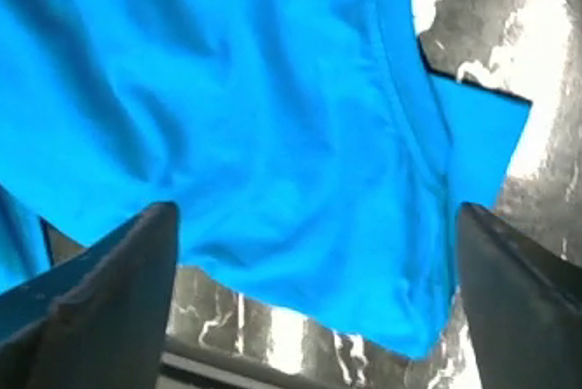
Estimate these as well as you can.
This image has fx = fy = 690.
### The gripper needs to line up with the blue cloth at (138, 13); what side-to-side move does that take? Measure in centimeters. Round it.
9 cm to the left

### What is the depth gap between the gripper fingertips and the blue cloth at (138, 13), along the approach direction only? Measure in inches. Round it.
Around 7 in

